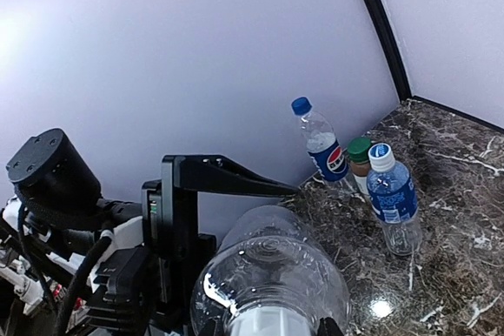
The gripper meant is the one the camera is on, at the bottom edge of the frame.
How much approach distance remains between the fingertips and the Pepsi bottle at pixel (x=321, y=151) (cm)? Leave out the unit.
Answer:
42.9
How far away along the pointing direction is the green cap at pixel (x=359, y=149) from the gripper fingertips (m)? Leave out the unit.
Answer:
0.345
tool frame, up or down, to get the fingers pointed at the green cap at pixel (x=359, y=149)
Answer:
down
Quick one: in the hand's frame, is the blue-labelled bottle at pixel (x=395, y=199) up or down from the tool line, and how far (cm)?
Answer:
down 9.0
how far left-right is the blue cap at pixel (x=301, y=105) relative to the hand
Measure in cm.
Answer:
right 4.9
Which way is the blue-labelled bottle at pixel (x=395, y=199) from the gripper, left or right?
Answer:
right
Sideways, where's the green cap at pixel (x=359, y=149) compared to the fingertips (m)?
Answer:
right 0.131
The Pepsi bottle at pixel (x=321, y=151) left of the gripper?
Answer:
No
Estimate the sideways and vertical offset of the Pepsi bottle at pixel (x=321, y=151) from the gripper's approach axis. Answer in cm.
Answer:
right 8.9 and down 9.0
